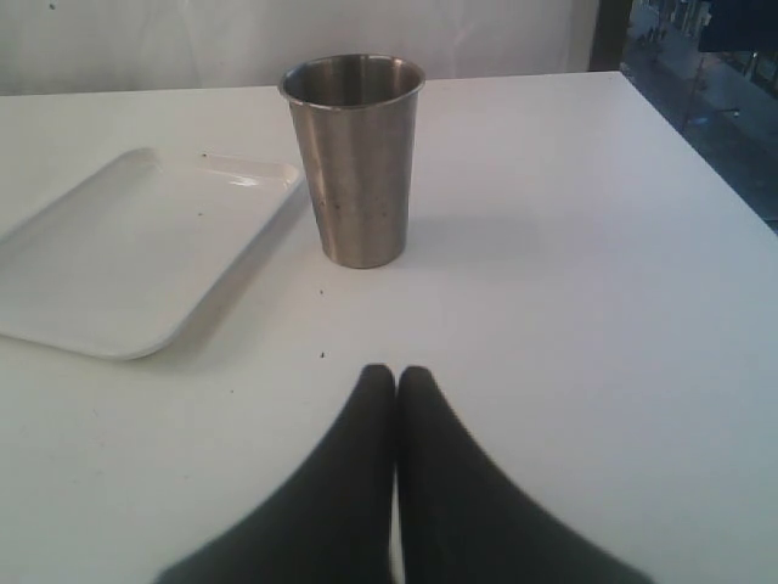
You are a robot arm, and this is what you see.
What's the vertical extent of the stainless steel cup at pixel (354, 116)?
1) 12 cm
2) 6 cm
1)
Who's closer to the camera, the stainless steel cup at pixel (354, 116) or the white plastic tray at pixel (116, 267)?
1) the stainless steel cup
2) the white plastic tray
1)
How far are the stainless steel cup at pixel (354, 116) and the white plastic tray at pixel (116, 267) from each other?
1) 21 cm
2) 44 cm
1)
